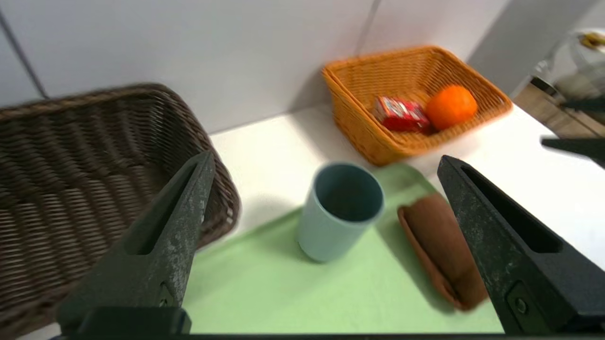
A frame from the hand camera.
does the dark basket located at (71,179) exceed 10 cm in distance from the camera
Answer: Yes
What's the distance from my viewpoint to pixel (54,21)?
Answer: 24.7 cm
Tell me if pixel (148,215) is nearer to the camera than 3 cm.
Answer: No
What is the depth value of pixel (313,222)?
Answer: 29.6 cm
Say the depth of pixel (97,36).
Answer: 27.1 cm
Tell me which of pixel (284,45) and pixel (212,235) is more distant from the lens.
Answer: Pixel (284,45)
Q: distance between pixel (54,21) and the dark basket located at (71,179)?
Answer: 16.5 cm
